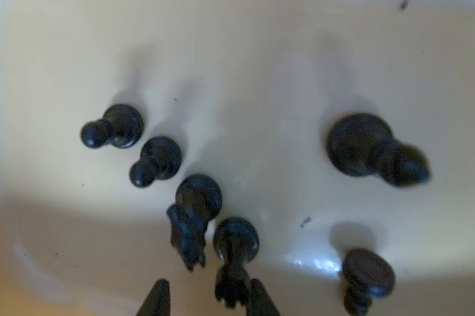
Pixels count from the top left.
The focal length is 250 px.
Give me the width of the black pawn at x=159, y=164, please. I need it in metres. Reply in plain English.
Side to side, the width of the black pawn at x=159, y=164 is about 0.014 metres.
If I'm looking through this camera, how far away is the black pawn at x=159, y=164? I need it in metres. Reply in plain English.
In camera coordinates, the black pawn at x=159, y=164 has a depth of 0.091 metres.
